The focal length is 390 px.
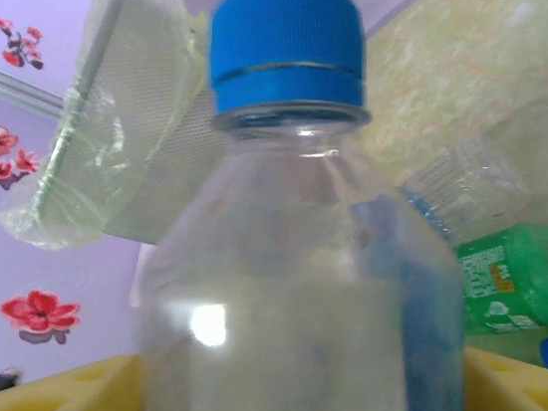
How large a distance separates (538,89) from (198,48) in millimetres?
272

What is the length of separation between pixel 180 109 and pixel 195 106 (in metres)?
0.015

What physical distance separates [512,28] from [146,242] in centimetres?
40.1

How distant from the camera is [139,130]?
30.6 cm

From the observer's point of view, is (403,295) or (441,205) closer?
(403,295)

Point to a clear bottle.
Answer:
(303, 278)

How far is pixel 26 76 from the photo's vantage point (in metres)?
0.717

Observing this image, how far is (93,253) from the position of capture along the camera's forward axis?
742 mm

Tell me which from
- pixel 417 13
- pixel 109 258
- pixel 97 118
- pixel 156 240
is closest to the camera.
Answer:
pixel 97 118

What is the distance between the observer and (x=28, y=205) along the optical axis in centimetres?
32.9

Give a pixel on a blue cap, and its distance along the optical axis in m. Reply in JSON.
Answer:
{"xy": [288, 44], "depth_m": 0.071}

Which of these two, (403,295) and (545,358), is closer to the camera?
(403,295)

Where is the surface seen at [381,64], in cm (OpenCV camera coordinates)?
(12.9, -17.1, 46.9)

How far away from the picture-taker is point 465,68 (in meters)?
0.358

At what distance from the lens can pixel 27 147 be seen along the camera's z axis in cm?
73.4

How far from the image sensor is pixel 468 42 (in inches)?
14.38

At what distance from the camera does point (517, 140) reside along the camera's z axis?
11.51 inches

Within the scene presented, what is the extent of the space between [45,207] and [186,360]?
12.29 inches

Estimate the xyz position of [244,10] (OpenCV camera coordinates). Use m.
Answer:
(-0.005, -0.036, 0.072)
